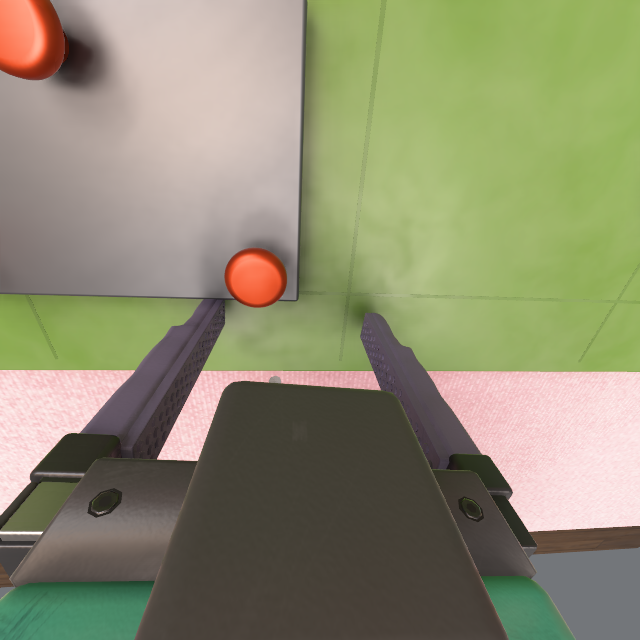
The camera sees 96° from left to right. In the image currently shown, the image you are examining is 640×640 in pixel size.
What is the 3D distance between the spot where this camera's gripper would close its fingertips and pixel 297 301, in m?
0.011

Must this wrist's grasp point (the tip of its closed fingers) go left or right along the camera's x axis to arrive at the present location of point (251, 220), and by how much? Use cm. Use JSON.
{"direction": "left", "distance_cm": 1.8}

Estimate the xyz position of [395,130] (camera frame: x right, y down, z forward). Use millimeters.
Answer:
(35, -88, 133)

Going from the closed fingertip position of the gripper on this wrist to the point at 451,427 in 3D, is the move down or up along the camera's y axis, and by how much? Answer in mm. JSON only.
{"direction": "down", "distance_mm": 35}

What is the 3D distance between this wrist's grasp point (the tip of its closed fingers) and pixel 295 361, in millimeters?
39

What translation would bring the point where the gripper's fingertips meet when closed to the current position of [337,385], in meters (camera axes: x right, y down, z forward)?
(0.027, 0.051, 0.049)

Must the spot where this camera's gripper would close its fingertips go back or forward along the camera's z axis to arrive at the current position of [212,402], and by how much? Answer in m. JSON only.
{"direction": "forward", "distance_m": 0.048}

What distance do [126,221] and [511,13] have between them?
18.5cm

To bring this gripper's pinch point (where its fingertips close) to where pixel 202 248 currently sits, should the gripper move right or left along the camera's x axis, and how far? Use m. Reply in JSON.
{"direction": "left", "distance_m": 0.043}

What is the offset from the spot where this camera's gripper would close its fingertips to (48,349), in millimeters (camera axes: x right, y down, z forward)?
(-153, 19, 8)

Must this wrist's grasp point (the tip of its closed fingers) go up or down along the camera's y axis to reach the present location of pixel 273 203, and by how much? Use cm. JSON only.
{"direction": "up", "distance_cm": 5.3}

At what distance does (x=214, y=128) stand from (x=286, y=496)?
135 millimetres

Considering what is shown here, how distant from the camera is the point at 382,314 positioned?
181 mm

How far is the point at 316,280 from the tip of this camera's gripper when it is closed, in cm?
2.5

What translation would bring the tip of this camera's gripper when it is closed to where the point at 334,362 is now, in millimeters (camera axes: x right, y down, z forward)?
(24, 30, 29)

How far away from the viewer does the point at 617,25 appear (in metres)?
0.121

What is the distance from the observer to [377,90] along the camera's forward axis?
126mm

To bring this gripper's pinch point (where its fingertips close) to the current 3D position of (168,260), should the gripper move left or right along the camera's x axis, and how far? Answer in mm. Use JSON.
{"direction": "left", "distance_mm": 61}

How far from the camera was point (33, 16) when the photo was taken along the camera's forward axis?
83 millimetres

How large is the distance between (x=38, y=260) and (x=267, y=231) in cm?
11.0
